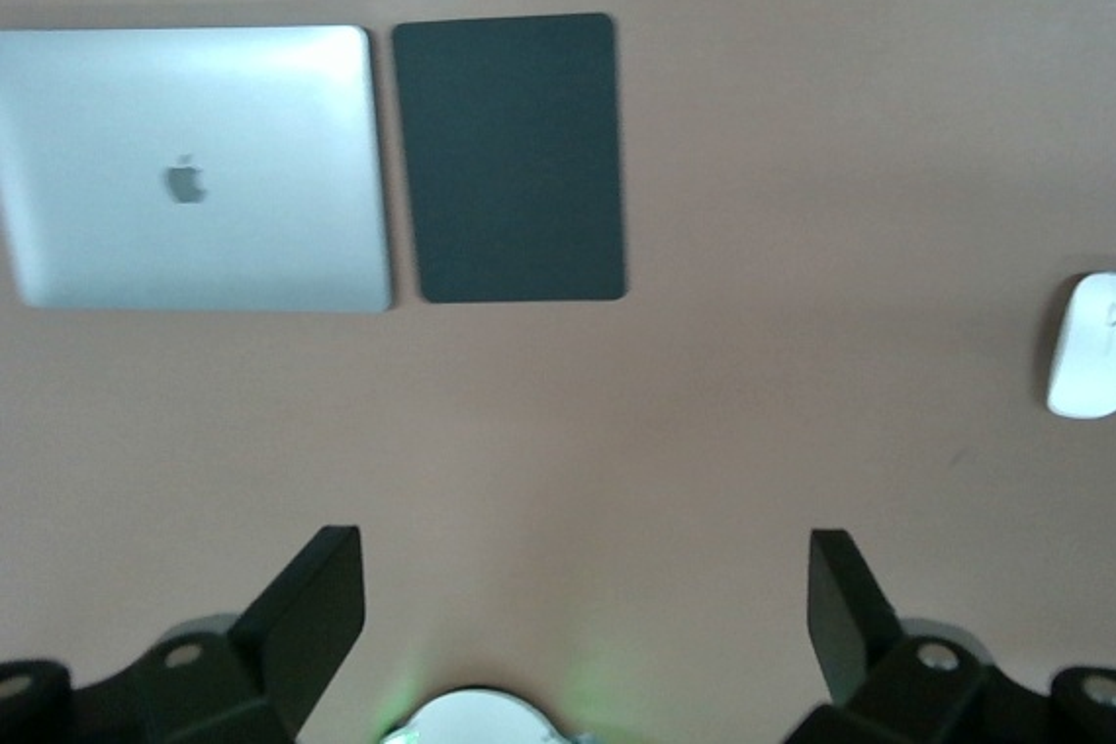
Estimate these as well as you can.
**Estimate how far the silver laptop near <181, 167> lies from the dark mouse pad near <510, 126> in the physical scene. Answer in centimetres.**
25.1

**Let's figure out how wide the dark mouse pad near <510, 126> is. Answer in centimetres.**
15.6

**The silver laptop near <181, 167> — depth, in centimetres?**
56.5

